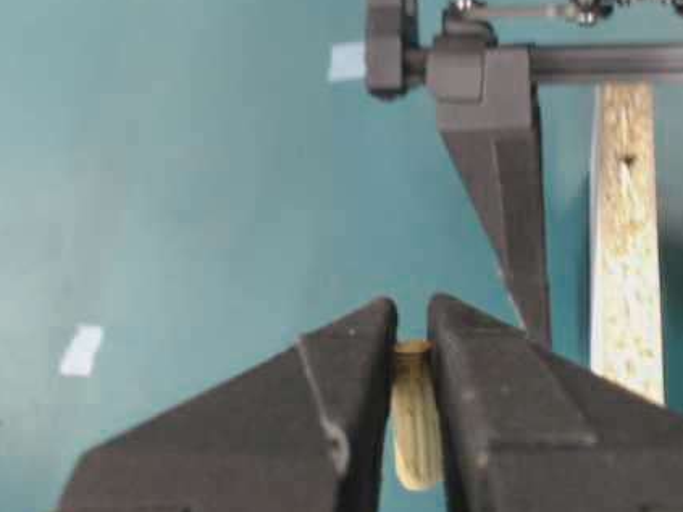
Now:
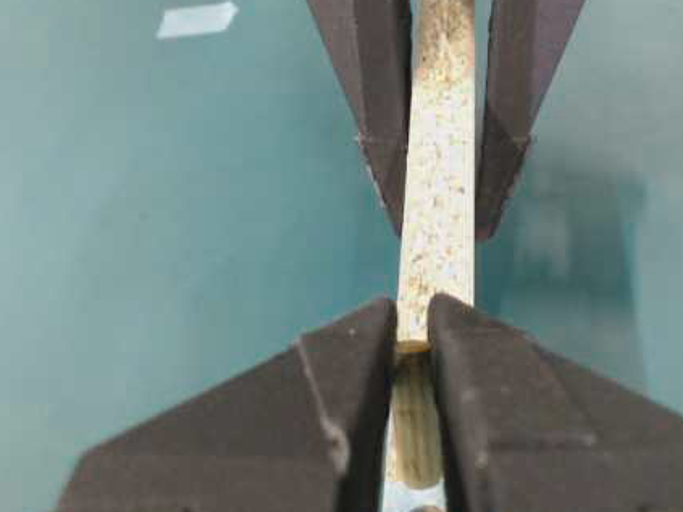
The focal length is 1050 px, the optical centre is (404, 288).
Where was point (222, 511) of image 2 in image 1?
on the gripper
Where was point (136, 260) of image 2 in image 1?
hidden
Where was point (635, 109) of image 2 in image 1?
out of view
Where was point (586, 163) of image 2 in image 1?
out of view
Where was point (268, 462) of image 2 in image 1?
on the gripper
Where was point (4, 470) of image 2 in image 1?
out of view
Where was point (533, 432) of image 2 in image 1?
on the gripper
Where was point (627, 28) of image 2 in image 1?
out of view
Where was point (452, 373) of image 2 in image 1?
on the gripper
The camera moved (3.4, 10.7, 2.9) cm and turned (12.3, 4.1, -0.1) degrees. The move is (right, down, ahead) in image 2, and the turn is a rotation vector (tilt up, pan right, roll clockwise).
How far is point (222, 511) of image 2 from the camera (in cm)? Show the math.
In image 1: it moves with the camera, so can't triangulate
Depth by eye ≈ 8.2 cm
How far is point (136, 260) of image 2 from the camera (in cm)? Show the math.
In image 1: hidden, so can't triangulate
Depth by eye ≈ 31.0 cm
